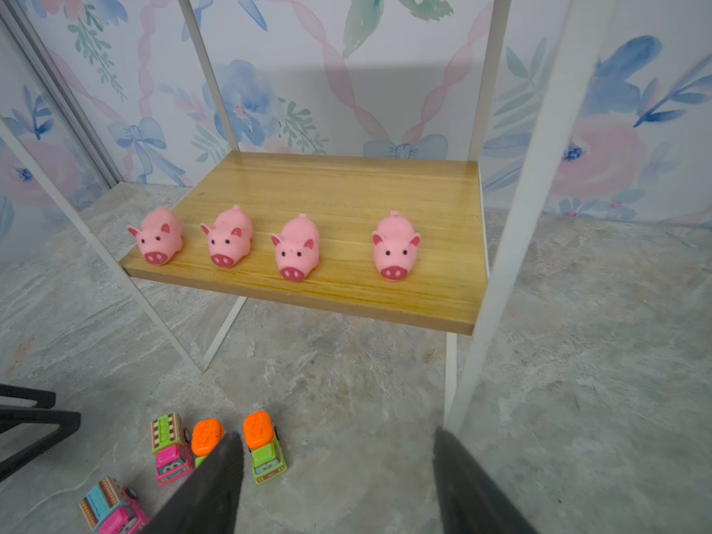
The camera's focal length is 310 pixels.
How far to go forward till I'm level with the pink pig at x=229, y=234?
around 156 mm

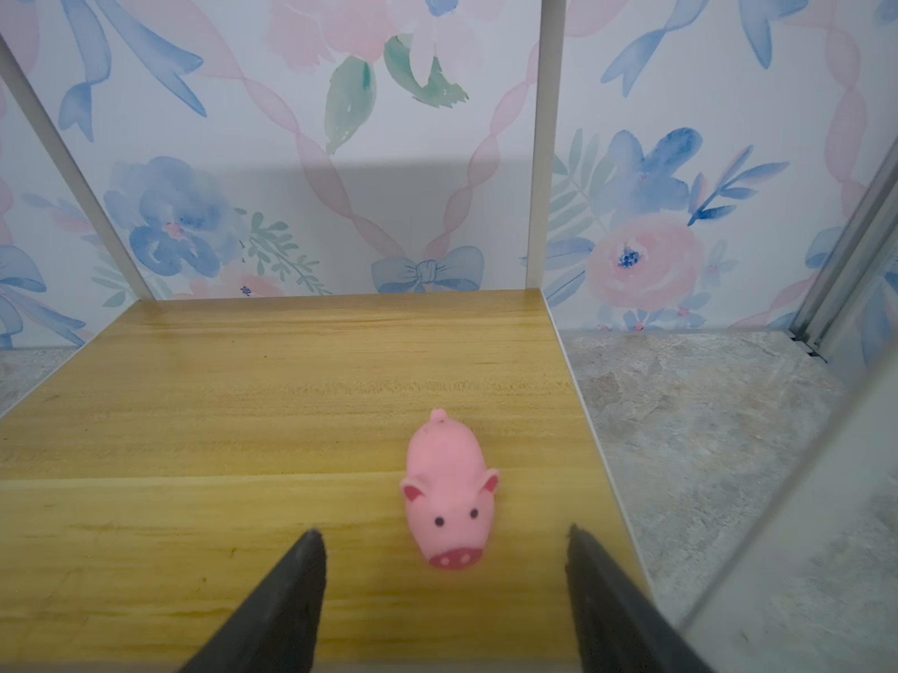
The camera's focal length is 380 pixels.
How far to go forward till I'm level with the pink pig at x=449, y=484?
around 27 mm

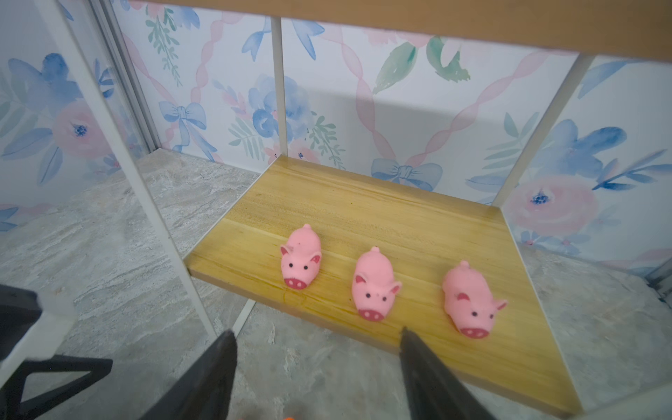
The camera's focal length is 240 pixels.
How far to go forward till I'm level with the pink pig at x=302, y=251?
around 88 mm

